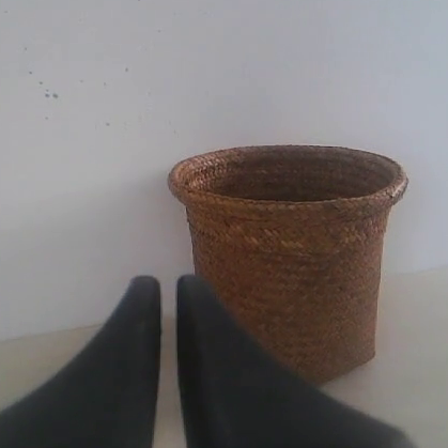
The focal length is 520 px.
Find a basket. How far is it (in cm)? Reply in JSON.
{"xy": [287, 219], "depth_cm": 48.5}
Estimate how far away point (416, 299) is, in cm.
76.1
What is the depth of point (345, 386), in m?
0.587
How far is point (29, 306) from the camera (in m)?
0.698
